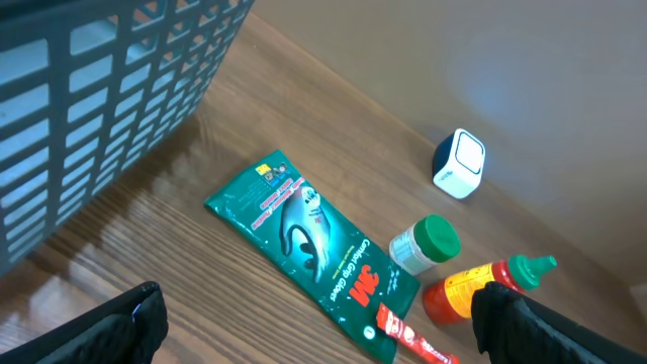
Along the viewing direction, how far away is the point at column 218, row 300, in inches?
13 inches.
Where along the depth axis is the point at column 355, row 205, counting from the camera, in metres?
0.52 metres.
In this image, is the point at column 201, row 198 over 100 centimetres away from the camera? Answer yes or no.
No.
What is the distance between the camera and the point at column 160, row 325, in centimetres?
9 centimetres.
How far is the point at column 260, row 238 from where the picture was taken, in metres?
0.38 metres.
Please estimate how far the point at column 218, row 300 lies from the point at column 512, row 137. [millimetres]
709 millimetres.
